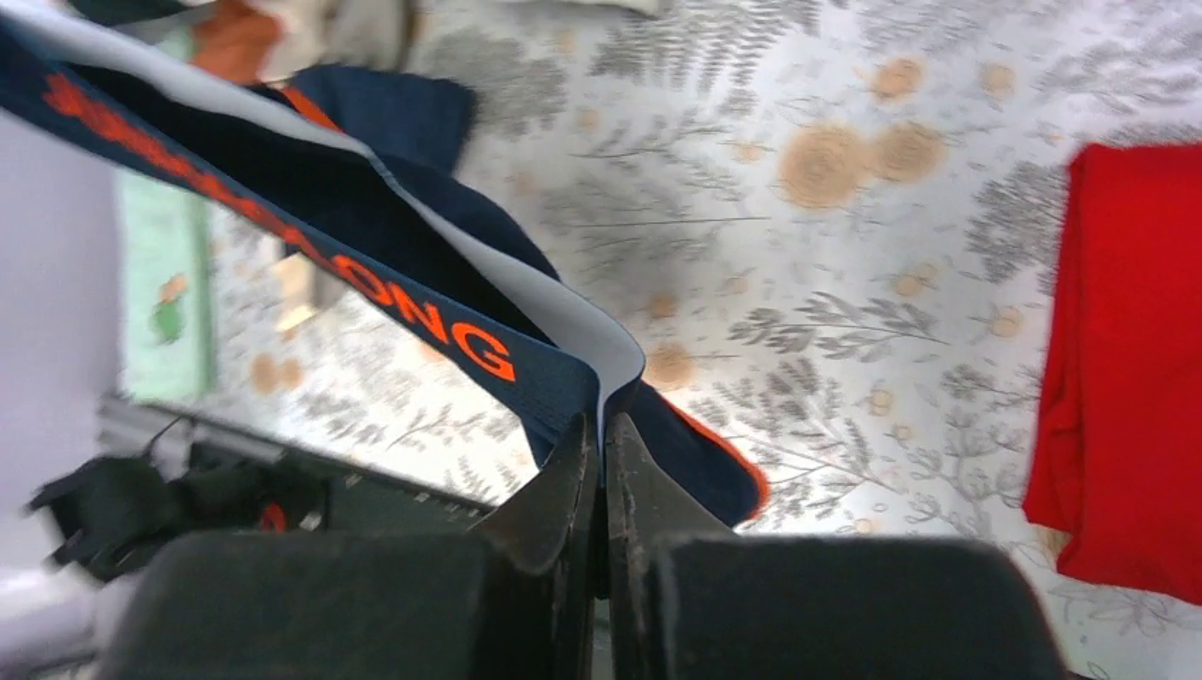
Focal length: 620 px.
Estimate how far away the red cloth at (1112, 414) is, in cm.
26.1
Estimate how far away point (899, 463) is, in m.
0.317
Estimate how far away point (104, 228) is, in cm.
68.1
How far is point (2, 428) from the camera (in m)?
0.634
